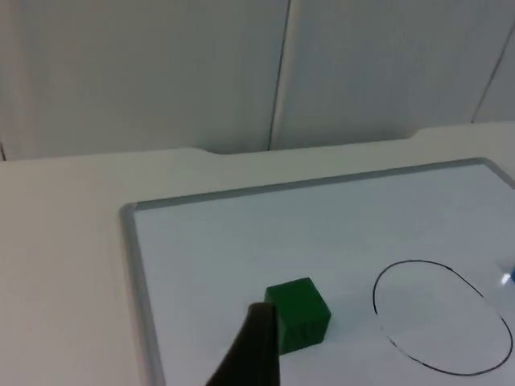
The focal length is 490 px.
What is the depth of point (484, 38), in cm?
80.7
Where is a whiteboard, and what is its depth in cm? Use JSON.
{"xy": [206, 252], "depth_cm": 59.0}
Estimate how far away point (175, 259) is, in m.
0.577
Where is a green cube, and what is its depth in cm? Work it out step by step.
Location: (302, 311)
Edges: (290, 281), (308, 346)
Size in pixels = √((308 - 290)² + (346 - 281)²) = 67 px
True size ≈ 6.6 cm
Depth = focal length × true size / size in pixels = 490 × 6.6 / 67 = 48.3 cm
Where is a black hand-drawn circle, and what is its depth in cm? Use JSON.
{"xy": [405, 261], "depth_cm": 61.4}
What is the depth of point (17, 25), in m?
0.578
